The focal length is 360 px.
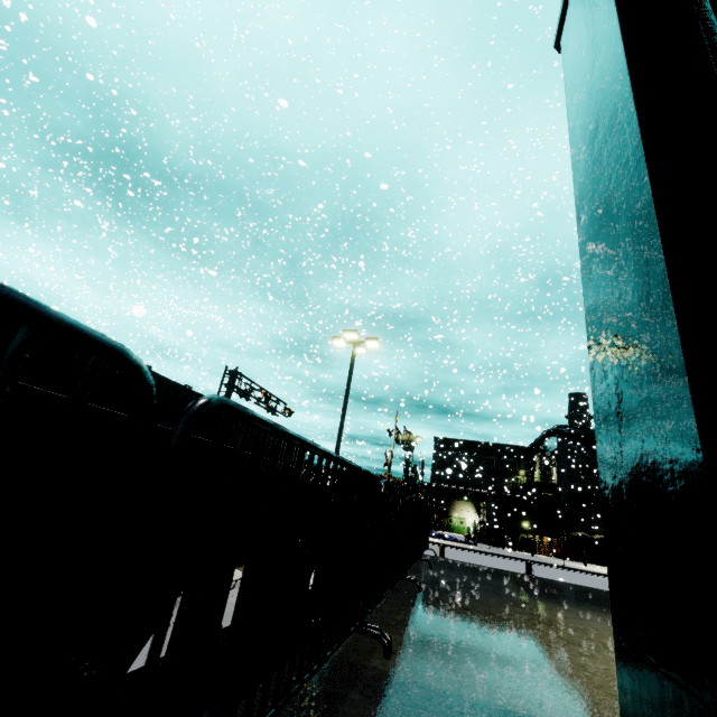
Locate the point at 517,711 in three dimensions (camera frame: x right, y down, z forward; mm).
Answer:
(755, 1684, 1708)

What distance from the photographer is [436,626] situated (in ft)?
9.17

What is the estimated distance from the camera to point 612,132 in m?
1.94

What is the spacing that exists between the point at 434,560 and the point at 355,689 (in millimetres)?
5702

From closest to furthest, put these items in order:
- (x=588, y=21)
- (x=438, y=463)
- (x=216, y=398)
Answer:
1. (x=216, y=398)
2. (x=588, y=21)
3. (x=438, y=463)

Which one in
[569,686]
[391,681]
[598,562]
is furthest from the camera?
[598,562]

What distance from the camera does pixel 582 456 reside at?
43.4 meters

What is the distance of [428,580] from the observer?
4.63 metres

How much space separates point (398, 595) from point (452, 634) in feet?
3.35

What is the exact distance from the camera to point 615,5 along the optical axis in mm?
1987

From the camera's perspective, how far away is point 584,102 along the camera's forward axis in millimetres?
2482

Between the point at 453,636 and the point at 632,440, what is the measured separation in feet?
6.75

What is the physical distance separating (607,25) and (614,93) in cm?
54

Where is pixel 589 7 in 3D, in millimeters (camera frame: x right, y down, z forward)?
(1587, -2409, 2459)

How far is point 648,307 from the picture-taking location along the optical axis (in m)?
1.47

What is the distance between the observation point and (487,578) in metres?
5.63

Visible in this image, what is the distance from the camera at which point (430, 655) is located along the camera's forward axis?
2205 millimetres

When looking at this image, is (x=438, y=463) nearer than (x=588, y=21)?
No

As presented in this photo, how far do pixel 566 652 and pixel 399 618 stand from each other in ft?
4.12

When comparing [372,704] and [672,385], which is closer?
[672,385]

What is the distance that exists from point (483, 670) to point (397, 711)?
876mm

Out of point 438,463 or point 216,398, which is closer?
point 216,398

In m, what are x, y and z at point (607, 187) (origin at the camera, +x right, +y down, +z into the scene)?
(1.37, -0.94, 1.97)
